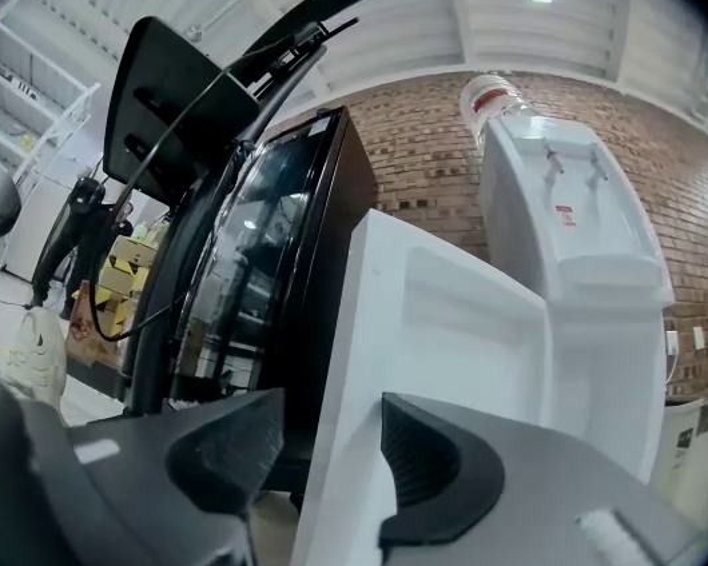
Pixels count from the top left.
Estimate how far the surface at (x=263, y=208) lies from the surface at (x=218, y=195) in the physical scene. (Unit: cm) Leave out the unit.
20

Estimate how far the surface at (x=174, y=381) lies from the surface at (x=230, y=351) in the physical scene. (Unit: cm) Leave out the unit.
21

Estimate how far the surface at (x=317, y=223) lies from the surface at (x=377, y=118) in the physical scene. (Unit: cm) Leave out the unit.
127

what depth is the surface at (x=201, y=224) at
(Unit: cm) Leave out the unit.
26

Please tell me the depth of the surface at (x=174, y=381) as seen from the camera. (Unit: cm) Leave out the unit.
36

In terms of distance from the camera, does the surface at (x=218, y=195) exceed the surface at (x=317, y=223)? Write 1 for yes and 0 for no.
0

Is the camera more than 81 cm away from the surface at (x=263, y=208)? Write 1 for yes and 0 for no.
0

